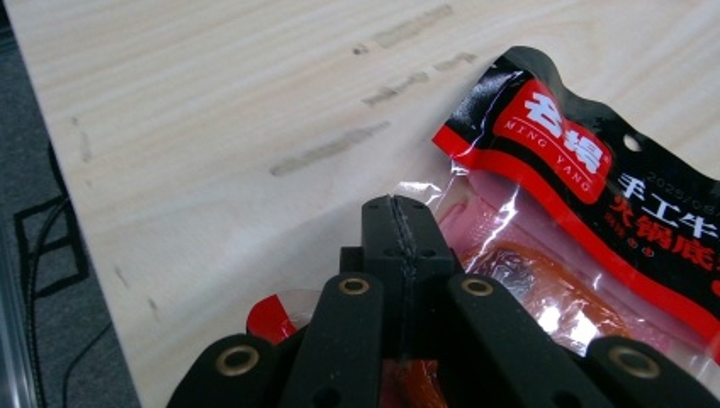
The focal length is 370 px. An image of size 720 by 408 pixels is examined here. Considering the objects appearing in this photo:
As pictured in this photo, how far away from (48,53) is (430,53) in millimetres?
159

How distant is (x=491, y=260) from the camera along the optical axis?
10.7cm

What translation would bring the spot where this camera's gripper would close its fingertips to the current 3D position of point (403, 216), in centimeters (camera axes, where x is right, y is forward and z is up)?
(0.1, -1.9, 0.4)

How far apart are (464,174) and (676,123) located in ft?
0.298

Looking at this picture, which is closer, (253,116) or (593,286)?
(593,286)

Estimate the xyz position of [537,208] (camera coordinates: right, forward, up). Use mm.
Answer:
(56, 117, -1)

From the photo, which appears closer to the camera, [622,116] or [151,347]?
[151,347]

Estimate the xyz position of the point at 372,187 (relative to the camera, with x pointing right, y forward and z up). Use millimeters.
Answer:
(5, 134, 6)

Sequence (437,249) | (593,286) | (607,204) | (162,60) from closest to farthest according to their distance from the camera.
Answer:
1. (437,249)
2. (593,286)
3. (607,204)
4. (162,60)

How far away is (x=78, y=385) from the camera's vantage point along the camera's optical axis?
73.5cm

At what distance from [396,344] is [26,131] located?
120.3cm

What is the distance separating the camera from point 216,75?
5.89 inches

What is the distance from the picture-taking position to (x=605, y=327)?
9.9 centimetres

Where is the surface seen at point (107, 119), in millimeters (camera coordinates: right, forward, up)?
(-98, 142, 33)

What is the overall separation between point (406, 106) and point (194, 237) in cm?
9.3

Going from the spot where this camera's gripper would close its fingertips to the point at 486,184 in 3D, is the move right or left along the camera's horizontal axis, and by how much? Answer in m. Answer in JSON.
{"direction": "right", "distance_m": 0.035}

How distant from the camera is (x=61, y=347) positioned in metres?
0.757

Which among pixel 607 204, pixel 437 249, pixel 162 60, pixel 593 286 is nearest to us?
pixel 437 249

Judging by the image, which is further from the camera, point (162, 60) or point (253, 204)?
point (162, 60)

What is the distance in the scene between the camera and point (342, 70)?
0.151 metres

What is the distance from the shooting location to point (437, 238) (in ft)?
0.277

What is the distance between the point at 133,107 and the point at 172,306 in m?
0.080

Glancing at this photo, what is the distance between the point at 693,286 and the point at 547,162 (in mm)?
62

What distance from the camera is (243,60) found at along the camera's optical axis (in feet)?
0.500

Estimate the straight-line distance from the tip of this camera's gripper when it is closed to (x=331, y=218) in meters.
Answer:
0.026

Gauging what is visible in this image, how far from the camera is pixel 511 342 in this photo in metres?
0.056

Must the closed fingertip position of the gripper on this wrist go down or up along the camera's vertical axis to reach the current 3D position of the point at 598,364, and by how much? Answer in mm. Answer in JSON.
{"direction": "down", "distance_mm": 17}
